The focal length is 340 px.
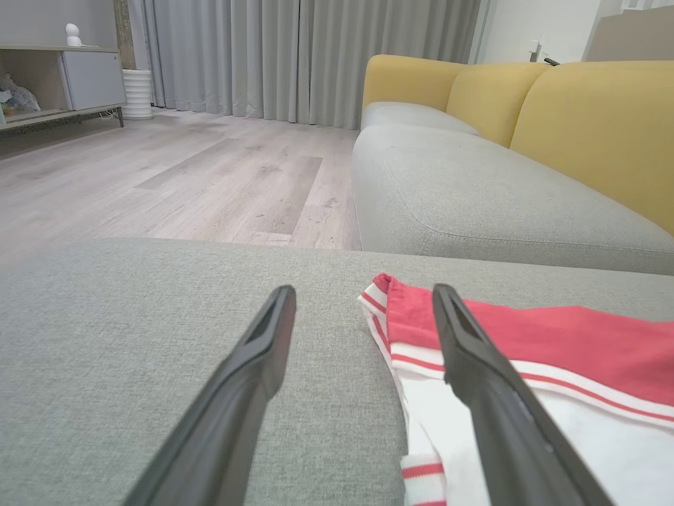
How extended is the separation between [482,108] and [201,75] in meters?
2.739

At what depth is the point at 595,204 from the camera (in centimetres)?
64.2

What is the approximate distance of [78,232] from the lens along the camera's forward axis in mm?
1118

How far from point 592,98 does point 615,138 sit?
19.1 cm

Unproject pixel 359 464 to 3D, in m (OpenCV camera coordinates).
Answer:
(0.010, 0.097, 0.151)

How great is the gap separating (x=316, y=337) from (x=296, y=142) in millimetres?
2608

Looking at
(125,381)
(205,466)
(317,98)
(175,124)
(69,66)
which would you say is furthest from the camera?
(317,98)

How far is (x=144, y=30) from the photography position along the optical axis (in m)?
3.204

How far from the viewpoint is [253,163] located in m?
2.004

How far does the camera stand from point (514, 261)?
1.726 ft

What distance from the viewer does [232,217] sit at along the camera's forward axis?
1318 mm

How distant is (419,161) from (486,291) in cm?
58.8

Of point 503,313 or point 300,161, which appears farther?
point 300,161

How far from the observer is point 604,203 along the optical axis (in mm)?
667

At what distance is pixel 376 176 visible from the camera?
0.885 meters

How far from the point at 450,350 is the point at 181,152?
230.6 centimetres

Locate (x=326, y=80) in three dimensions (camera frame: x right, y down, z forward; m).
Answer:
(-0.099, -1.639, 3.322)

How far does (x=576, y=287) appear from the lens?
31.9 cm

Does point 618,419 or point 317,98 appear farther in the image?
point 317,98

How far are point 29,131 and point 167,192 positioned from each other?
1521 millimetres

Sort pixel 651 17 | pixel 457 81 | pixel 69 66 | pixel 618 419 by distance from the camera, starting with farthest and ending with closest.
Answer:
pixel 457 81 → pixel 69 66 → pixel 651 17 → pixel 618 419

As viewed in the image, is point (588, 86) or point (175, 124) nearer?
point (588, 86)

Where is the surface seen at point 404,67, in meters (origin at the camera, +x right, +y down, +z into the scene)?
(0.495, -1.350, 2.506)
